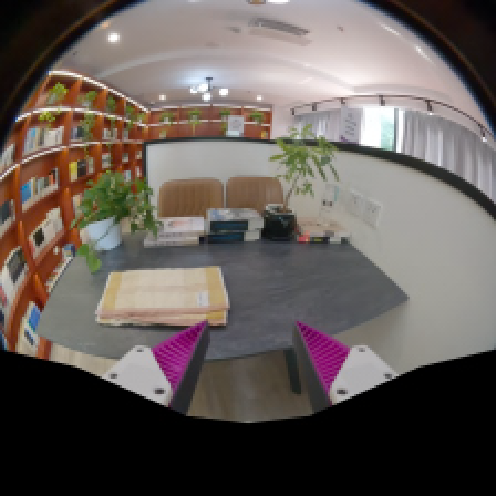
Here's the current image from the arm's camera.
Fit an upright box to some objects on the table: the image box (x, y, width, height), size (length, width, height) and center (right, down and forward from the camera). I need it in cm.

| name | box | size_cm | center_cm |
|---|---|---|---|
| folded beige cloth | [95, 266, 135, 60] | [34.1, 18.7, 2.8] | [-22.1, 12.0, 43.9] |

